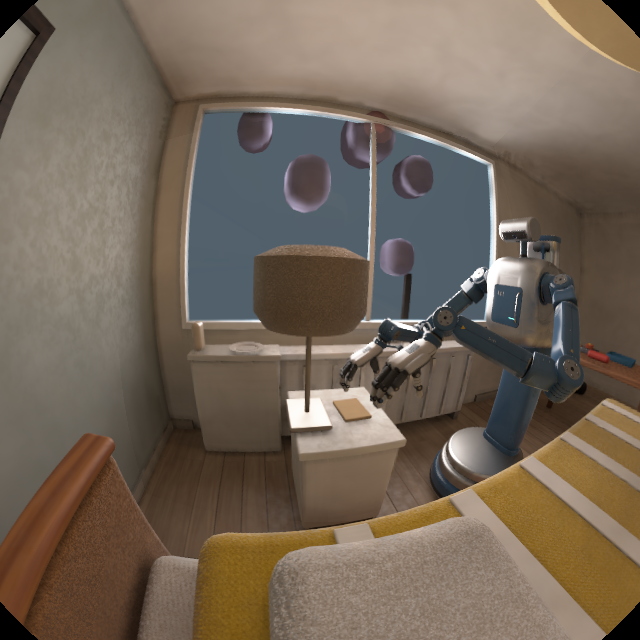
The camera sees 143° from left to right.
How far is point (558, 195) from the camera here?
206.7 centimetres

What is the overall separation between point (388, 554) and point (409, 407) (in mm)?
1744

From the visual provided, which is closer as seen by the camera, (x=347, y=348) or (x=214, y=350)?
(x=214, y=350)

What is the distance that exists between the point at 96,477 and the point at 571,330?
134.3cm

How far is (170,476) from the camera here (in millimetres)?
1215

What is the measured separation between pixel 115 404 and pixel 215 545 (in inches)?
41.46

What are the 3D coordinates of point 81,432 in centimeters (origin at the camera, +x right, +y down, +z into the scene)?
(-99.2, 46.8, 66.4)

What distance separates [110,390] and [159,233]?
3.514 ft

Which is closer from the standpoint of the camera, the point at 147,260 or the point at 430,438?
the point at 147,260

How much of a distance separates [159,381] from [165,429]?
372mm

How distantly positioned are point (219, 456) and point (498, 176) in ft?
11.33

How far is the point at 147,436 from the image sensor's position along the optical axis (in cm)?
128.2

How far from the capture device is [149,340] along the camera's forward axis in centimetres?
147.2

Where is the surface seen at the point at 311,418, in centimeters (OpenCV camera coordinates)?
(-3.6, 41.8, 103.7)

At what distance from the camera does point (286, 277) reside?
0.77m

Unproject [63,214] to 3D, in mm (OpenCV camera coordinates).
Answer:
(-971, -399, 562)

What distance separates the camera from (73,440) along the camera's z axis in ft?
1.97

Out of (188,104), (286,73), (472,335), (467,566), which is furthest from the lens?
(188,104)

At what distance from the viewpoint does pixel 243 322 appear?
1653 mm

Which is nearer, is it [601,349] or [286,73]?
[286,73]

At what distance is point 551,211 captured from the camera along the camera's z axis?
82.66 inches

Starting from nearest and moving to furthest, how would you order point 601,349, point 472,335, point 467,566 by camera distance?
point 467,566 < point 472,335 < point 601,349

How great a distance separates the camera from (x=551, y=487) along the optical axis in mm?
396
